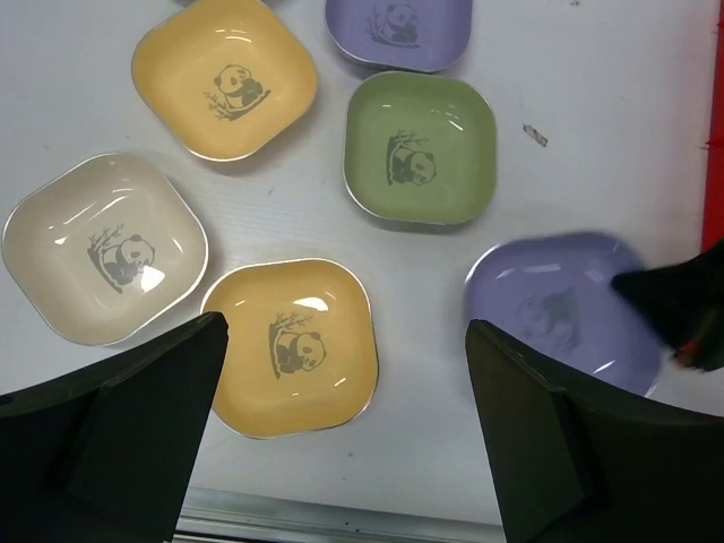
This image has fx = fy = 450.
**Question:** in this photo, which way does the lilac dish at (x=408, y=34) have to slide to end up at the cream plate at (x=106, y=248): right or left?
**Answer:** left

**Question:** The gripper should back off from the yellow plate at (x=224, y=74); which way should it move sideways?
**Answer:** right

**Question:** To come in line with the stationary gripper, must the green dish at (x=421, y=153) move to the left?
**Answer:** yes

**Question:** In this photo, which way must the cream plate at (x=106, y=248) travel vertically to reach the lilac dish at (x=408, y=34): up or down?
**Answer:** up

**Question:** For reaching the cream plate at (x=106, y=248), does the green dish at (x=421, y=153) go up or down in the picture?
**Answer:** down

